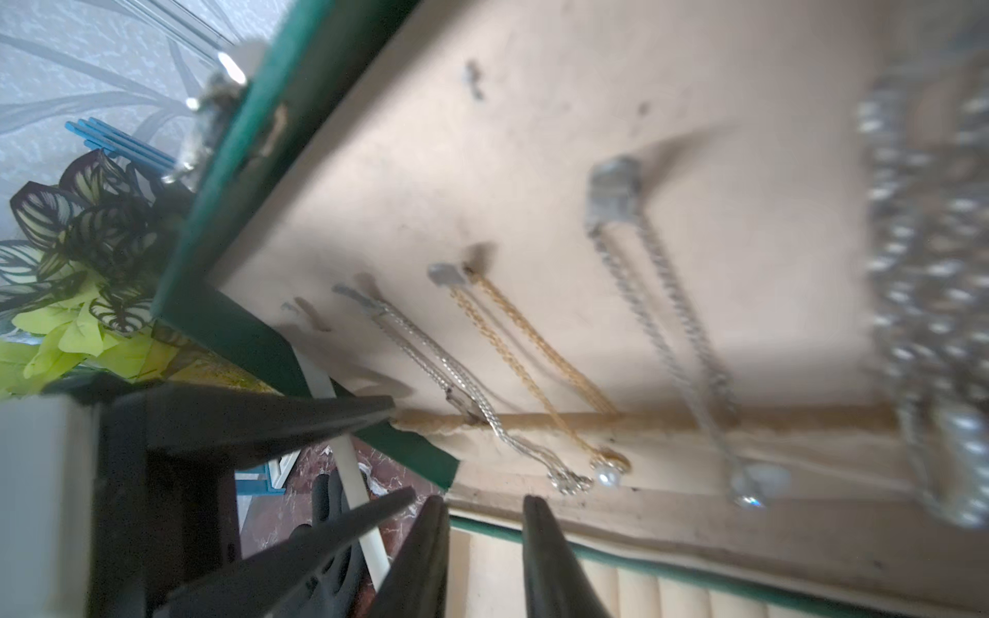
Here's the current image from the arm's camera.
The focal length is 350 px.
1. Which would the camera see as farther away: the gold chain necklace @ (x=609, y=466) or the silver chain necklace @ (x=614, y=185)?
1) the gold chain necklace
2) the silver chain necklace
1
